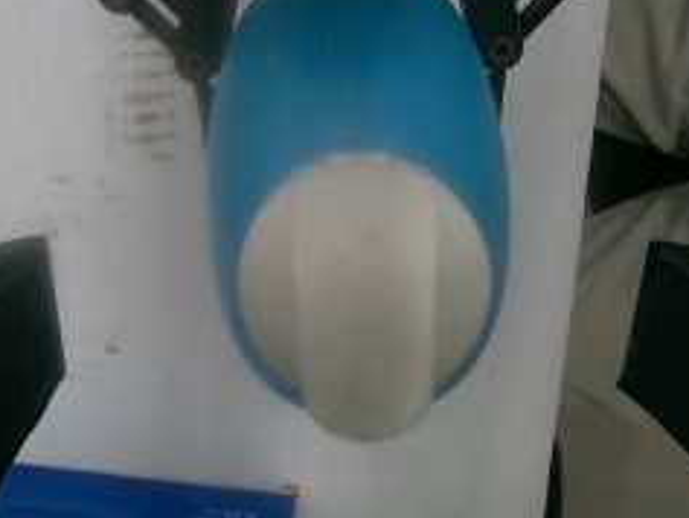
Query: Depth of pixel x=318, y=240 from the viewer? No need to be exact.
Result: The z-distance from the camera to pixel x=318, y=240 is 74 mm.
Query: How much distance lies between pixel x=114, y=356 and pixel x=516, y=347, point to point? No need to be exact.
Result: The Euclidean distance from pixel x=114, y=356 to pixel x=516, y=347 measures 230 mm.
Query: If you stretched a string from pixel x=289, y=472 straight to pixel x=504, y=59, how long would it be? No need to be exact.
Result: Measured in 3D, the distance from pixel x=289, y=472 to pixel x=504, y=59 is 294 mm.
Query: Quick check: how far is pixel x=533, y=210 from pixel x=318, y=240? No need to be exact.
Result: The straight-line distance between pixel x=533, y=210 and pixel x=318, y=240 is 295 mm.
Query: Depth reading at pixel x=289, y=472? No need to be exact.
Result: The distance from the camera to pixel x=289, y=472 is 375 mm.
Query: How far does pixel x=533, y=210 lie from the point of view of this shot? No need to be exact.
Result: In camera coordinates, pixel x=533, y=210 has a depth of 350 mm.
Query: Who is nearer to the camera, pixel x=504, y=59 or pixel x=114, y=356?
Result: Comparing how far pixel x=504, y=59 and pixel x=114, y=356 are from the camera, the nearer is pixel x=504, y=59.
